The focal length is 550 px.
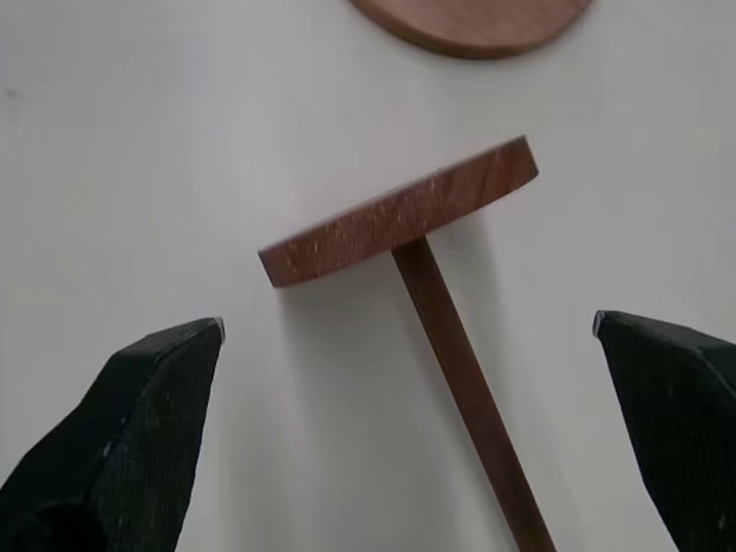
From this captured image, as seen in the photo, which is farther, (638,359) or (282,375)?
(282,375)

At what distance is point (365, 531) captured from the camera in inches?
7.48

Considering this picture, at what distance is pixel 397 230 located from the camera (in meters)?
0.131

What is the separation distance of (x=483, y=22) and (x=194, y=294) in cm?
15.6

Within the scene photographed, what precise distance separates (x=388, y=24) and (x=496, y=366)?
142 millimetres

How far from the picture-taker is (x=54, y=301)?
0.181 meters

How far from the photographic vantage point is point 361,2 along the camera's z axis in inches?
8.44

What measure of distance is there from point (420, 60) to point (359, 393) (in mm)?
135

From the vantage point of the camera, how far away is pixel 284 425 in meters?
0.188

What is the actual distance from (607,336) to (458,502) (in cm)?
12.5

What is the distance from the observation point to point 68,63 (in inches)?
7.50

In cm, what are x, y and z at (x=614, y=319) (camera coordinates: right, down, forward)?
(4.3, 0.8, 9.4)

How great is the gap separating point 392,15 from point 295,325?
12.5 cm

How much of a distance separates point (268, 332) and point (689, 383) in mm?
142

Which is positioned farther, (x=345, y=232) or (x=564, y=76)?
(x=564, y=76)

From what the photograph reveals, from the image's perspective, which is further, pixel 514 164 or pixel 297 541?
pixel 297 541

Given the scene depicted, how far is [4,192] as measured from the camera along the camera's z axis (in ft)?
0.598

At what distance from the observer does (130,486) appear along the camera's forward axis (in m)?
0.062

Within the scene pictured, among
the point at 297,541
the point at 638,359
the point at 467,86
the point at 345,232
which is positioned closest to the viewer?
the point at 638,359

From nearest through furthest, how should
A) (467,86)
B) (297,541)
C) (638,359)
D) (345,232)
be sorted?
(638,359)
(345,232)
(297,541)
(467,86)

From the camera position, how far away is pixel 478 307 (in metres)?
0.212

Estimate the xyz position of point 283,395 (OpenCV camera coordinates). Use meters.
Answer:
(-0.029, 0.042, 0.189)

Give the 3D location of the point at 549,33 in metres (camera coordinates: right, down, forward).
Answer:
(0.076, -0.101, 0.229)
